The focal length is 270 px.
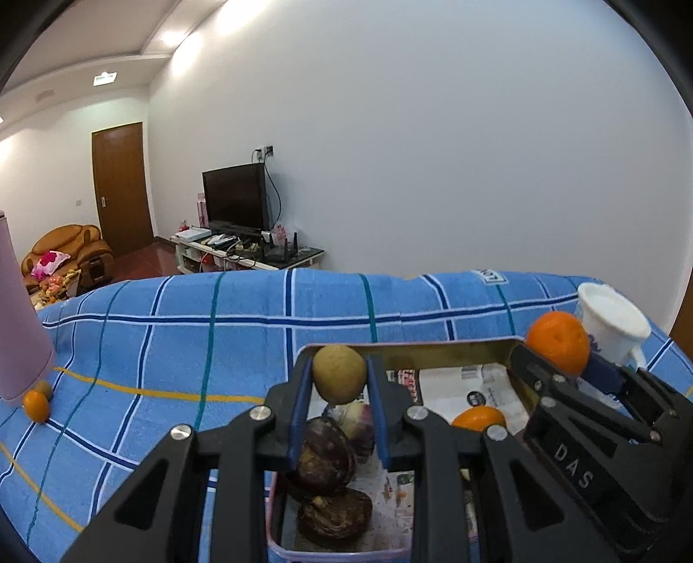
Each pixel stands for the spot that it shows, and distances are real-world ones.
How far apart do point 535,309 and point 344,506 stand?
283 millimetres

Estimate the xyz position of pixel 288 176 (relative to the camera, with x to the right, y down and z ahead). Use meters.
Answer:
(-0.310, -0.738, 1.490)

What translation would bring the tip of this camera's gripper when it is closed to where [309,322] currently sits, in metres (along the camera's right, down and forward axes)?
(-0.027, -0.010, 0.114)

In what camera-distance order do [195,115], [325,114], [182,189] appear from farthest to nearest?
1. [182,189]
2. [195,115]
3. [325,114]

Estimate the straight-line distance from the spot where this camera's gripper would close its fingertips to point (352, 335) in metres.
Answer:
0.110

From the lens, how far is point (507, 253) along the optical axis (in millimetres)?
945

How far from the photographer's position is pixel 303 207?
151.5cm

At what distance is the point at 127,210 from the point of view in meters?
2.931

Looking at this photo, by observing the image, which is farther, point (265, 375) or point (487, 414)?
point (265, 375)

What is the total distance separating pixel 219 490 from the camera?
0.046m

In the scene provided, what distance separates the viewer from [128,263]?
109.62 inches

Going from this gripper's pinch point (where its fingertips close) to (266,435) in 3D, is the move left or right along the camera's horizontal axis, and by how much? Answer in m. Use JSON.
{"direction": "left", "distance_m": 0.022}

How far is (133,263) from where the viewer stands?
2.789m

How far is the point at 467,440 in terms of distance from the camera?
0.068 m

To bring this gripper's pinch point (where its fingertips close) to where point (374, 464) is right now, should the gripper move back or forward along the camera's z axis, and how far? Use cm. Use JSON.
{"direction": "forward", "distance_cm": 2.2}

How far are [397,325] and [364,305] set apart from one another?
38 millimetres

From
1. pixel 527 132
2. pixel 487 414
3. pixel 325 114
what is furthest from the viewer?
pixel 325 114

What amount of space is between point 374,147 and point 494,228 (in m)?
0.661

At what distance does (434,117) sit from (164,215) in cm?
358.2

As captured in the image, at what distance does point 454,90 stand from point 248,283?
114.5cm

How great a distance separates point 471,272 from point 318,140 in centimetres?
130.8

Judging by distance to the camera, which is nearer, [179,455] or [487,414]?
[179,455]

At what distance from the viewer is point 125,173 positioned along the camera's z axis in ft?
8.842

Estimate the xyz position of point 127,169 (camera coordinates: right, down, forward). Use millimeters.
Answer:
(-3179, -1921, 2700)

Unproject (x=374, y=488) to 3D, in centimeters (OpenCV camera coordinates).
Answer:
(2.2, 12.3, 13.6)

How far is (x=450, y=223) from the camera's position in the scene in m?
1.059

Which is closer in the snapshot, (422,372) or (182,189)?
(422,372)
